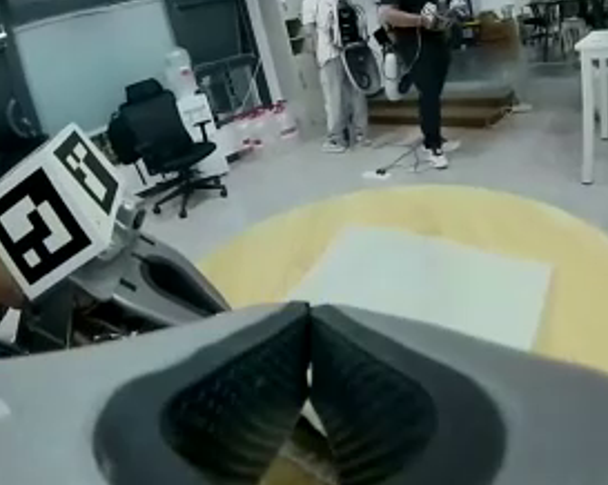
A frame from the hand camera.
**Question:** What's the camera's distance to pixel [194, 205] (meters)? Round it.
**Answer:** 2.89m

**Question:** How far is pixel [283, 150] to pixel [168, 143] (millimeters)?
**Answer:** 1306mm

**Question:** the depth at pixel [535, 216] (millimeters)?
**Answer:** 403mm

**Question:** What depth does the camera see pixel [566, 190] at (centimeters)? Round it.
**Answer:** 160cm

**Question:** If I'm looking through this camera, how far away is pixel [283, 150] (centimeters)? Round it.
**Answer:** 361cm

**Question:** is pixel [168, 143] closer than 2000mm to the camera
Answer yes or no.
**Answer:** no

